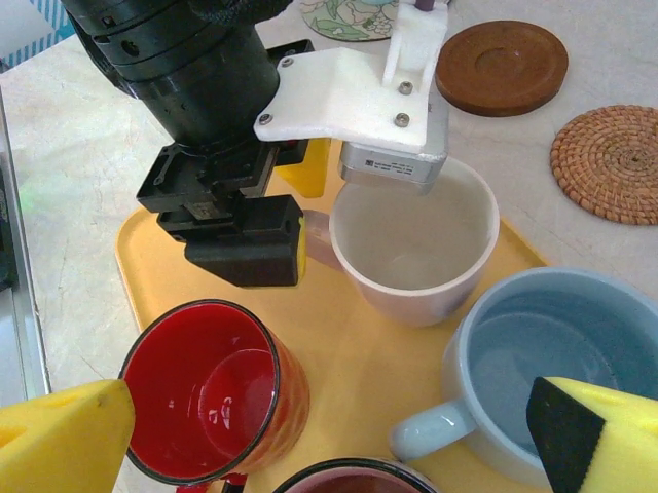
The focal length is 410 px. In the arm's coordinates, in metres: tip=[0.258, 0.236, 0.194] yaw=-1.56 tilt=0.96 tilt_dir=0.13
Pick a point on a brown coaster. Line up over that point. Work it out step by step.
Brown coaster: pixel (604, 154)
Where the gripper would land: (376, 439)
Error right in the picture ≈ 0.183 m
Error up in the picture ≈ 0.190 m
Picture right, in the arm's axes = (cos(yaw), sin(yaw)) = (cos(-1.56), sin(-1.56)) = (0.011, -1.000)
Picture up, in the arm's axes = (-sin(yaw), cos(yaw)) = (1.000, 0.011)
Move = error right × picture right + error up × picture up = 0.183 × (0.011, -1.000) + 0.190 × (1.000, 0.011) = (0.192, -0.181) m
Target = tip + move = (0.258, 0.236) + (0.192, -0.181) = (0.450, 0.055) m
Length of the move = √(0.192² + (-0.181)²) = 0.264 m
Already lined up (within 0.02 m)? 0.264 ≥ 0.02, so no
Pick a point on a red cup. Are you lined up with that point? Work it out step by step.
Red cup: pixel (220, 390)
Where the gripper would land: (376, 439)
Error right in the picture ≈ -0.104 m
Error up in the picture ≈ 0.030 m
Picture right, in the arm's axes = (cos(yaw), sin(yaw)) = (cos(-1.56), sin(-1.56)) = (0.011, -1.000)
Picture up, in the arm's axes = (-sin(yaw), cos(yaw)) = (1.000, 0.011)
Move = error right × picture right + error up × picture up = -0.104 × (0.011, -1.000) + 0.030 × (1.000, 0.011) = (0.029, 0.104) m
Target = tip + move = (0.258, 0.236) + (0.029, 0.104) = (0.287, 0.340) m
Length of the move = √(0.029² + 0.104²) = 0.108 m
Lined up (within 0.02 m)? 0.108 ≥ 0.02, so no
